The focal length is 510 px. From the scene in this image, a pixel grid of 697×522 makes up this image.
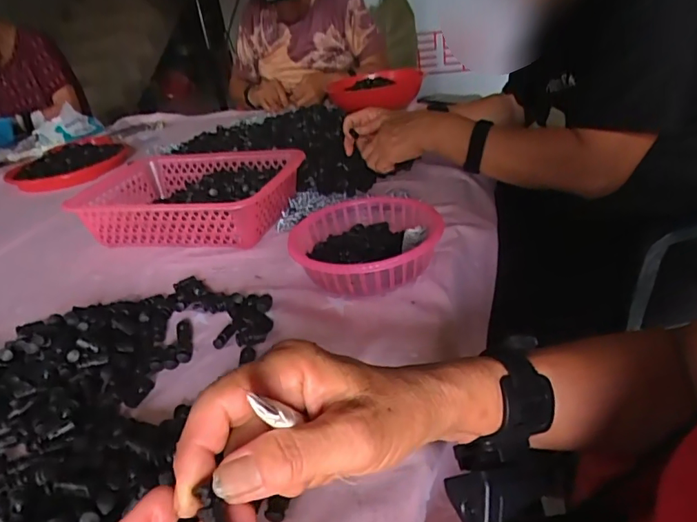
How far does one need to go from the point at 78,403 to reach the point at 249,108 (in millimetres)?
1121

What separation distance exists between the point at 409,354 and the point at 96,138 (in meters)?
1.12

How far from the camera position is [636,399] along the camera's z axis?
0.30m

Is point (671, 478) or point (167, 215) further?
point (167, 215)

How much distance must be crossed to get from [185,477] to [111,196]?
0.63 meters

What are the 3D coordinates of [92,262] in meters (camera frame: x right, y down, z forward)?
(-0.335, 0.002, 0.665)

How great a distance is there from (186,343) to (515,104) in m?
0.71

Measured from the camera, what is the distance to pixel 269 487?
0.20m

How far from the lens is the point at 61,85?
4.780 ft

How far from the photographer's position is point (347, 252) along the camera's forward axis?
564 millimetres

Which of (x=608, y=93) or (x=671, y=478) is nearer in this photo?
(x=671, y=478)

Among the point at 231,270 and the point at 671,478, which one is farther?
the point at 231,270

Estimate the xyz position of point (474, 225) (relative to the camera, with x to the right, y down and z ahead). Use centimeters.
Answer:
(15.8, -4.4, 63.0)

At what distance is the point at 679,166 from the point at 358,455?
1.940 ft

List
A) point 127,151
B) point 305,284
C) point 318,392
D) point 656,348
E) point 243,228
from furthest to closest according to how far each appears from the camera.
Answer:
1. point 127,151
2. point 243,228
3. point 305,284
4. point 656,348
5. point 318,392

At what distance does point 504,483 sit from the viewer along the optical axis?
0.935 feet

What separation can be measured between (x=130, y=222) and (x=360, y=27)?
88.1 centimetres

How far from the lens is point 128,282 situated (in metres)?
0.61

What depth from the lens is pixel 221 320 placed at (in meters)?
0.52

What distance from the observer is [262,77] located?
4.470ft

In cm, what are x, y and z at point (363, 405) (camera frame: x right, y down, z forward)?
(0.7, 6.5, 22.8)

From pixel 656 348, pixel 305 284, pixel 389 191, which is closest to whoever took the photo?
pixel 656 348

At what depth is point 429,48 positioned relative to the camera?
2060 mm
